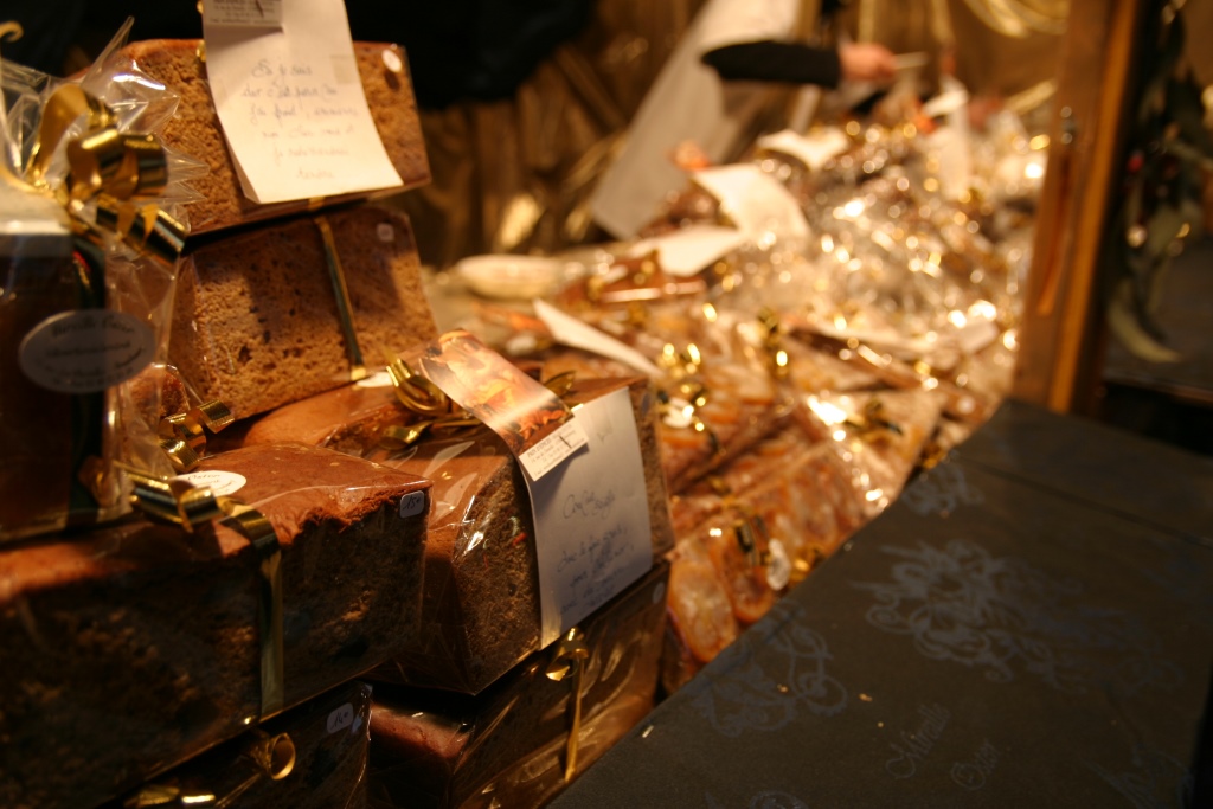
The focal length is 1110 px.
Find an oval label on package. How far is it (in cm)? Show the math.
Location: (87, 351)
Opposite edges: (18, 359), (154, 341)
Span in the image = sqrt((154 - 18)**2 + (359 - 341)**2) = 137 px
Physical span ~ 5.8 cm
Depth = focal length * physical span / span in the image = 1110 * 5.8 / 137 = 47.0 cm
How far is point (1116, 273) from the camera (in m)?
1.27
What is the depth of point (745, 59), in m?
1.97
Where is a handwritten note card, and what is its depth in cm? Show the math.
Location: (592, 519)
Opposite edges: (549, 643), (623, 389)
Span in the image = sqrt((623 - 549)**2 + (643 - 389)**2) = 265 px
Physical span ~ 16.0 cm
Depth = focal length * physical span / span in the image = 1110 * 16.0 / 265 = 67.0 cm
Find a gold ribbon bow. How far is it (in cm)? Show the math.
Location: (262, 541)
Opposite edges: (123, 463), (284, 701)
Span in the image = sqrt((284 - 123)**2 + (701 - 463)**2) = 287 px
Physical span ~ 12.7 cm
Depth = focal length * physical span / span in the image = 1110 * 12.7 / 287 = 49.1 cm
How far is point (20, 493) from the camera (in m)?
0.46
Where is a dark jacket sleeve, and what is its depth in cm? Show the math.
Location: (775, 63)
Opposite edges: (701, 57), (841, 66)
Span in the image = sqrt((841 - 701)**2 + (66 - 57)**2) = 140 px
Physical span ~ 24.4 cm
Depth = focal length * physical span / span in the image = 1110 * 24.4 / 140 = 193.5 cm
